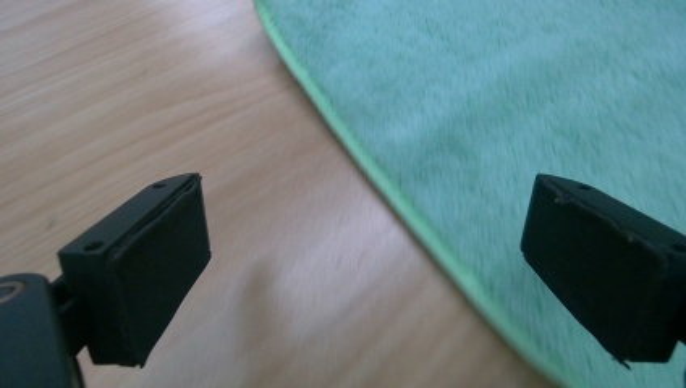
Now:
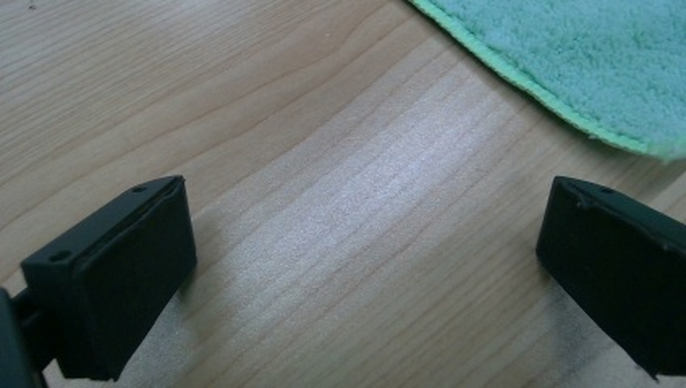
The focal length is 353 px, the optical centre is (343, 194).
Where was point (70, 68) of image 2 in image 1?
hidden
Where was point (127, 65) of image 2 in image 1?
hidden
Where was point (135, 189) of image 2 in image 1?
on the gripper
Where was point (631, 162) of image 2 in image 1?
out of view
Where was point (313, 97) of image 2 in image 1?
[321, 347]
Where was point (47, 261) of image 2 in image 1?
on the gripper
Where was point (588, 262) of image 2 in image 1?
on the gripper
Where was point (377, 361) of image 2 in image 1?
out of view
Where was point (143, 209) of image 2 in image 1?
on the gripper
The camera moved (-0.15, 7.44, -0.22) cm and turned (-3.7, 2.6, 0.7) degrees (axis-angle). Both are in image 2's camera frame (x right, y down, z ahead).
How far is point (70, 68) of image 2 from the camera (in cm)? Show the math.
Match in image 1: hidden, so can't triangulate
Depth by eye ≈ 12.2 cm
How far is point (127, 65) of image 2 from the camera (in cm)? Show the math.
Match in image 1: hidden, so can't triangulate
Depth by eye ≈ 12.2 cm
